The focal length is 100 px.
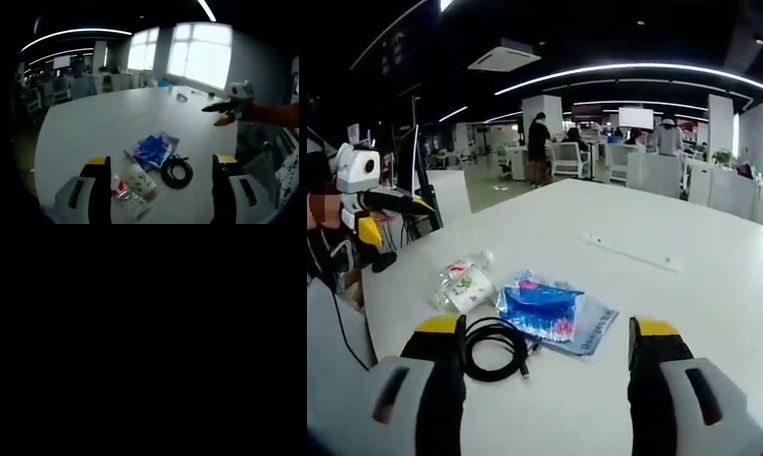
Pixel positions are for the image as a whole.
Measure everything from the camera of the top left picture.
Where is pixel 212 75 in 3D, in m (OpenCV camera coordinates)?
(1.284, -0.945, 1.994)

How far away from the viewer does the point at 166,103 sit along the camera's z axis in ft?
2.87

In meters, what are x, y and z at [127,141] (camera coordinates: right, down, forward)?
(-0.133, 0.114, 0.394)

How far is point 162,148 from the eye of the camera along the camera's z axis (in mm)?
366

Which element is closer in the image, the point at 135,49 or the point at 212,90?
the point at 212,90

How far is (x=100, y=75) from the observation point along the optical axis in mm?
2806

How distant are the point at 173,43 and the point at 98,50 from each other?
12.834ft

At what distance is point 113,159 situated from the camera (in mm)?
300

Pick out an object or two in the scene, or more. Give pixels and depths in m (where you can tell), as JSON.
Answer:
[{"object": "white table", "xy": [93, 122], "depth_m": 0.466}, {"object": "clear plastic-wrapped bottle", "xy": [127, 197]}, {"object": "orange-red sleeve", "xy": [276, 114]}, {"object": "coiled black cable", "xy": [177, 171]}, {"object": "blue packet", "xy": [152, 146], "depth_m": 0.354}]

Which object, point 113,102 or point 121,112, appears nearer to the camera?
point 121,112

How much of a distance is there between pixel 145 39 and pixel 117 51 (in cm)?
210.9

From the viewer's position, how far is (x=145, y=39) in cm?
296.9

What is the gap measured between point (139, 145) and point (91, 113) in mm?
424

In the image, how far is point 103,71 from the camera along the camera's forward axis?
2.83 metres

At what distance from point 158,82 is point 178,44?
1502mm

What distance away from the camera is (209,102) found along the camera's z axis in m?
1.18

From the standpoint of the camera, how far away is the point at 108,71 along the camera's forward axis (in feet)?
9.67

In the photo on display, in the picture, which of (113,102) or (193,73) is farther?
(193,73)
